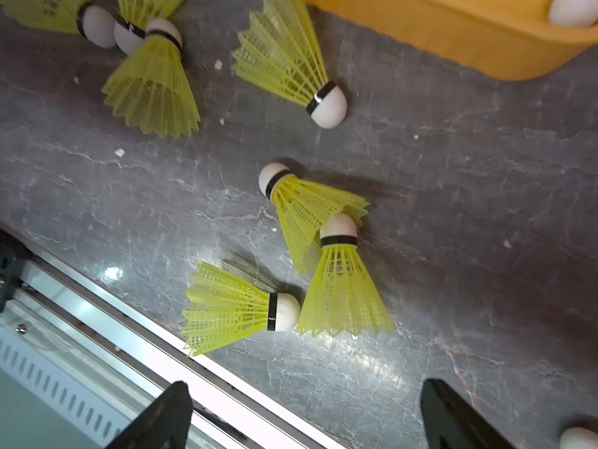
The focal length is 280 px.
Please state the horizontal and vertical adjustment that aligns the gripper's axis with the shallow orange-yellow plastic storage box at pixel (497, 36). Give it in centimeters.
Right 10.1 cm, up 11.3 cm.

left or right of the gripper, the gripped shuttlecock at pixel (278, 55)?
Left.

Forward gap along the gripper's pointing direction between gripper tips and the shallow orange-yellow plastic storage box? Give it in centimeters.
11.5 cm.

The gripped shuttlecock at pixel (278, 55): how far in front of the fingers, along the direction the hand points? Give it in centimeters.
14.4 cm.

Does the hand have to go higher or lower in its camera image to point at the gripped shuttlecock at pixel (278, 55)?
Up.

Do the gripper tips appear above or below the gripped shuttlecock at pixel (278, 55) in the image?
Below.

